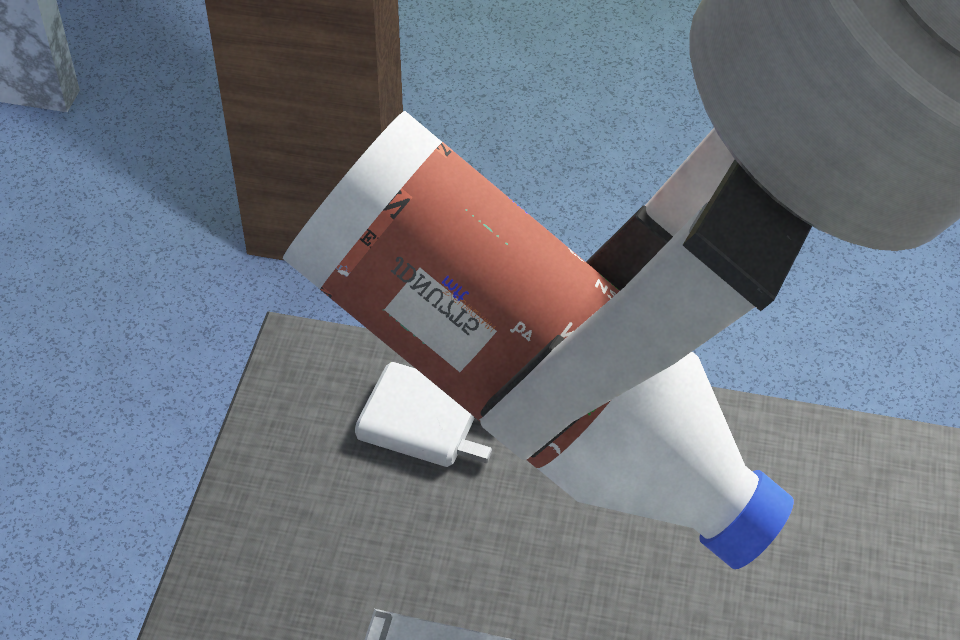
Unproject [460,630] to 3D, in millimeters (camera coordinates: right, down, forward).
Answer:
(-5, 86, 420)

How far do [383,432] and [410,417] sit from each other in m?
0.014

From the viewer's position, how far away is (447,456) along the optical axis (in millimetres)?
684

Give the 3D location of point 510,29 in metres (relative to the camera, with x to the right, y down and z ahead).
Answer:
(0.045, -0.430, 2.251)

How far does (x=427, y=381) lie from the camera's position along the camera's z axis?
2.323ft

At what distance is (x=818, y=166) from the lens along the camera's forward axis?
34.5 centimetres

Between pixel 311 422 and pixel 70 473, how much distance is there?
1.110 meters

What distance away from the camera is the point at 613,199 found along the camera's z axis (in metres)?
2.026

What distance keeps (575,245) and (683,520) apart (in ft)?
4.940

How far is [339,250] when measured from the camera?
45.1cm

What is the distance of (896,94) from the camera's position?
1.068 ft

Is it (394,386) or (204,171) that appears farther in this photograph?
(204,171)

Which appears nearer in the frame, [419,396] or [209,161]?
[419,396]

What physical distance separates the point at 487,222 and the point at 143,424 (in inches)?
54.98

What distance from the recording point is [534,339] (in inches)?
17.75

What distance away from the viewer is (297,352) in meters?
0.736

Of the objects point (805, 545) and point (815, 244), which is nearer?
point (805, 545)
